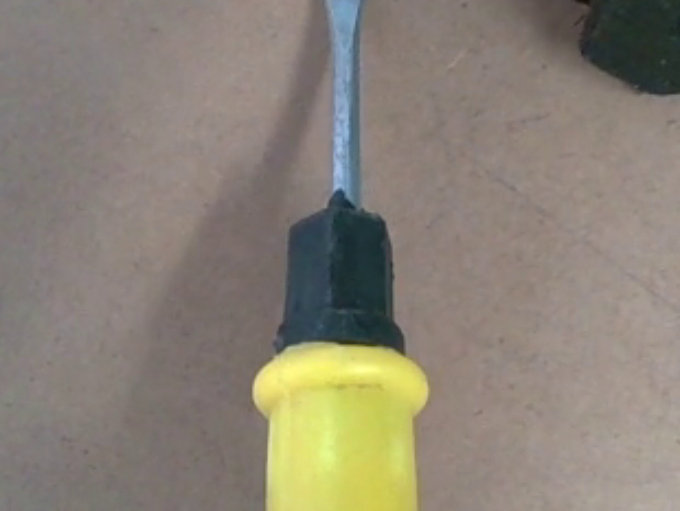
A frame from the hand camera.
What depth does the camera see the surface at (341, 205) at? Approximately 10.7 centimeters
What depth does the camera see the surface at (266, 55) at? Approximately 13.4 centimeters
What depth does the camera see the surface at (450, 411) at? Approximately 12.6 centimeters
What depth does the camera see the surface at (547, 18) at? Approximately 12.6 centimeters
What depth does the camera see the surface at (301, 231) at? Approximately 10.1 centimeters
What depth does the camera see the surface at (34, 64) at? Approximately 14.2 centimeters
